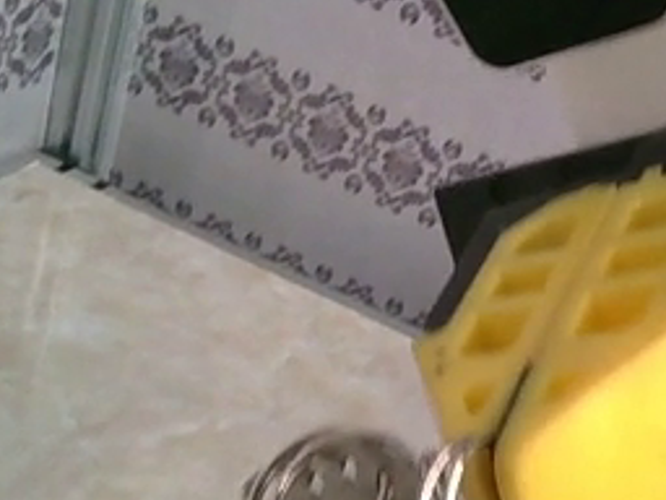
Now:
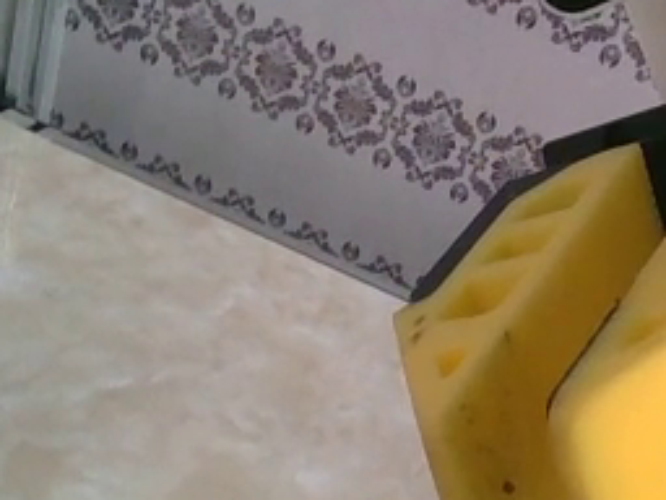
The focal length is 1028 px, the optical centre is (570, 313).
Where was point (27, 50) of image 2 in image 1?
[92, 113]
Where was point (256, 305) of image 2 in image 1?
[311, 357]
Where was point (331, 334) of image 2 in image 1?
[382, 385]
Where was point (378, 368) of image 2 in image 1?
[427, 418]
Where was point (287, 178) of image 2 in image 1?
[335, 235]
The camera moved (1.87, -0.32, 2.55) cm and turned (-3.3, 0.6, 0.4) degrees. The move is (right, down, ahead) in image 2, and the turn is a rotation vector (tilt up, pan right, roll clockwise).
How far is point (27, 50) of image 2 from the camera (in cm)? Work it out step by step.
In image 1: (92, 113)
Lens distortion: too large to triangulate
Estimated depth ≈ 70.9 cm
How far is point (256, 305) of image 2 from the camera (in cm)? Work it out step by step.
In image 1: (311, 357)
Lens distortion: small
Without the rotation = (311, 357) rotated by (3.3, -0.6, -0.4) degrees = (300, 300)
Parallax in x = 300 - 256 = 44 px
Pixels from centre = 300 - 570 = -270 px
Depth = (focal length × move right - pixels from centre × move ahead) / parallax = (1028 × 1.87 - (-270) × 2.55) / 44 = (1922.36 - (-688.5)) / 44 = 2610.86 / 44 = 59.3 cm
